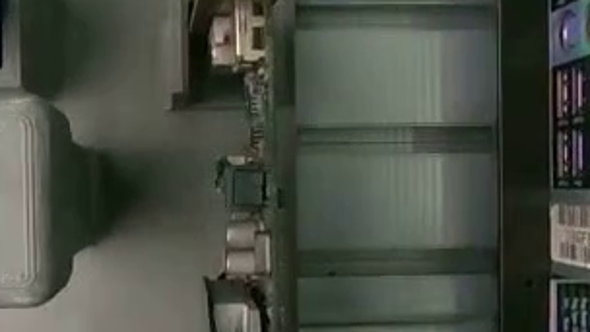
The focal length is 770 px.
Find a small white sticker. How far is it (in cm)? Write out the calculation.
Pixel: (589, 232)
Edges: (587, 204), (587, 266)
Size in the image = 266 − 204 = 62 px
Actual size ≈ 1.7 cm
Depth = focal length × actual size / size in the image = 770 × 1.7 / 62 = 21.1 cm
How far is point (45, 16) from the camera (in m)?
0.223
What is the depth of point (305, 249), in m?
0.247
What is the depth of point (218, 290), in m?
0.178
